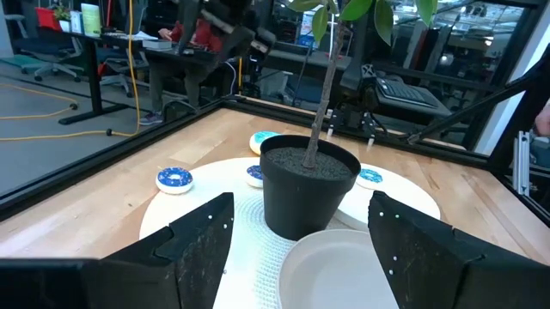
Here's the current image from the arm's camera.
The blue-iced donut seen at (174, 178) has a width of 0.049 m.
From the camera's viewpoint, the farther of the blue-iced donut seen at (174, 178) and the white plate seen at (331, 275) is the blue-iced donut.
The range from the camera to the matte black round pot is 0.301 m.
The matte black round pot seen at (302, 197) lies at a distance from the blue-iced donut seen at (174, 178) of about 0.192 m.
